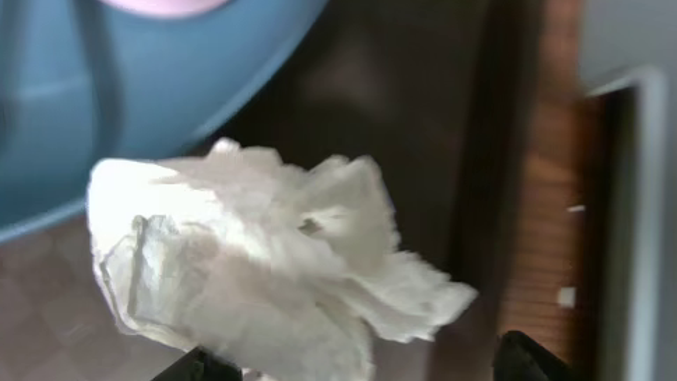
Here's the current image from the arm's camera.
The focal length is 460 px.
1. Range to point x=332, y=91 (cm)? Round it. Tell me briefly.
14 cm from the camera.
2. Is point x=159, y=265 further away from the camera than point x=87, y=130? (yes/no)
no
3. How far is point x=87, y=130 from point x=155, y=221 (cm)? Round it. Tell me briefly.
Around 7 cm.
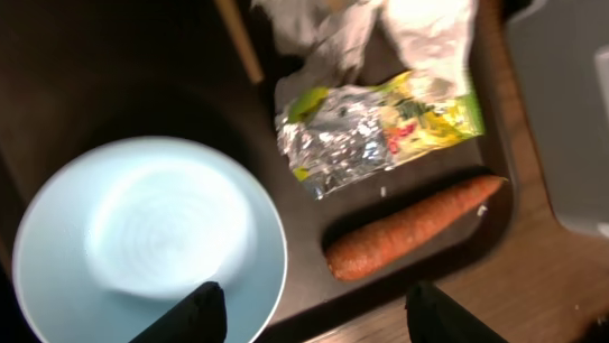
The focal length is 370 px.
4. Range to point x=130, y=187 (cm)? Round it. Tell me briefly.
21 cm from the camera.
5. Is point x=306, y=215 further away from the camera than point x=225, y=5? (yes/no)
yes
6. How far is point x=225, y=5 from point x=563, y=212 (cm)? Round it. Tell me briefly.
Around 27 cm.
